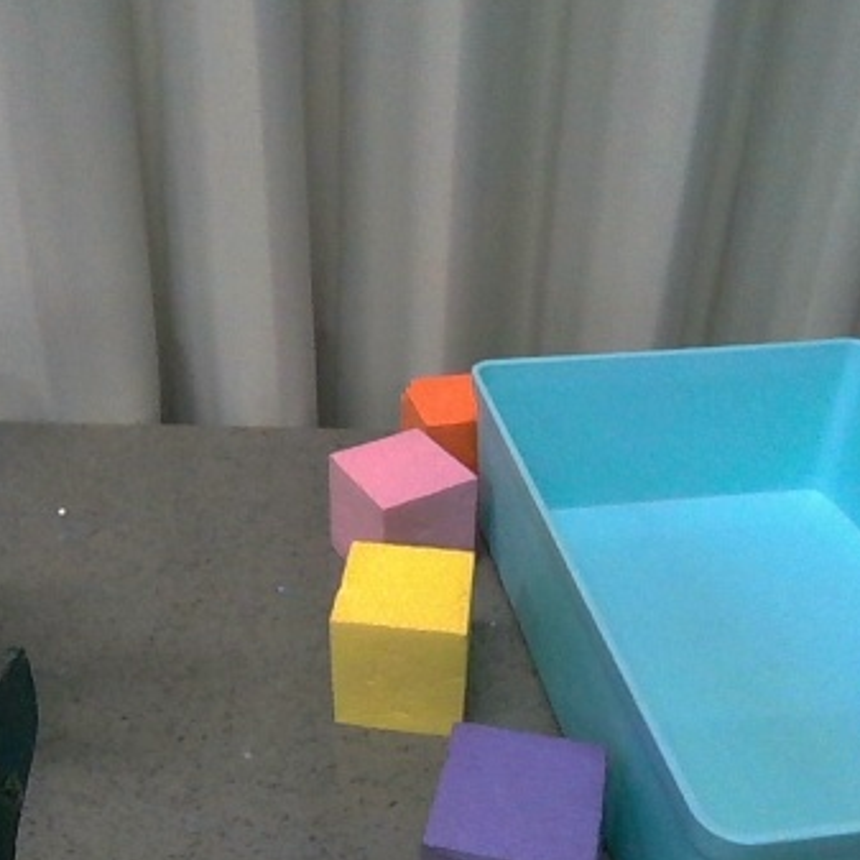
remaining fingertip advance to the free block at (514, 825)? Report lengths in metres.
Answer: 0.159
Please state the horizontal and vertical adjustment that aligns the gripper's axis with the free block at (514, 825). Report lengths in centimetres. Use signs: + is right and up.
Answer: (4.8, -21.4)
